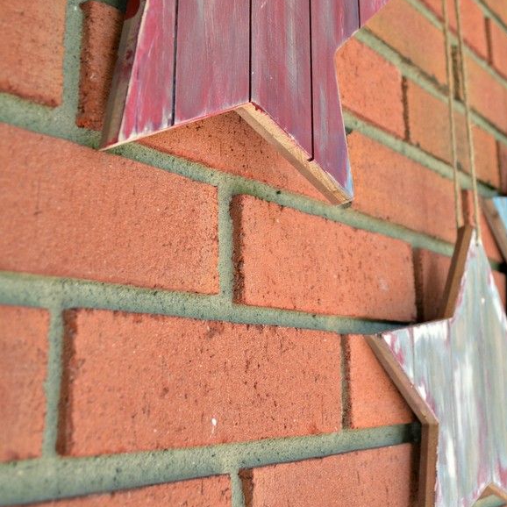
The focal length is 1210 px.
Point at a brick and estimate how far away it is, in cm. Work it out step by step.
Pixel: (191, 382)
Opposite edges: (64, 384), (338, 382)
Span in pixels = √((338 − 64)² + (384 − 382)²) = 274 px
Real span ≈ 11.7 cm
Distance from the camera = focal length × real span / span in pixels = 1210 × 11.7 / 274 = 51.7 cm
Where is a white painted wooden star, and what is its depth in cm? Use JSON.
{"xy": [468, 396], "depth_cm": 69.3}
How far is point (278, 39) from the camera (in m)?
0.563
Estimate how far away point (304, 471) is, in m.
0.574
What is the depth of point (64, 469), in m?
0.462
